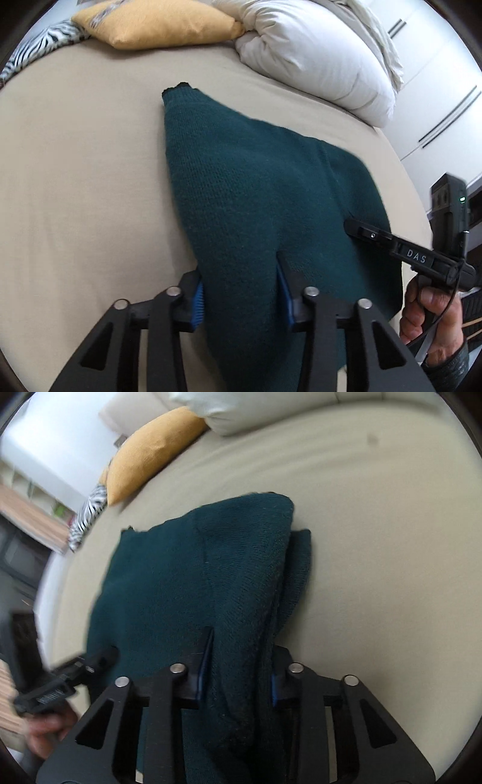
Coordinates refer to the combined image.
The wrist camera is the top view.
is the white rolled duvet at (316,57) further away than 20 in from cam no
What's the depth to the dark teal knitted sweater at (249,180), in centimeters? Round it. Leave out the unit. 12
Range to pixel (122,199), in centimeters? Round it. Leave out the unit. 11
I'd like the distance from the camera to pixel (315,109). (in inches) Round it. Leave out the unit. 13
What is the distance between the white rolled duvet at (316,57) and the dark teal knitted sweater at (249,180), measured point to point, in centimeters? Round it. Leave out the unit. 32
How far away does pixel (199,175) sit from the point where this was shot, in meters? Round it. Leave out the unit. 0.11
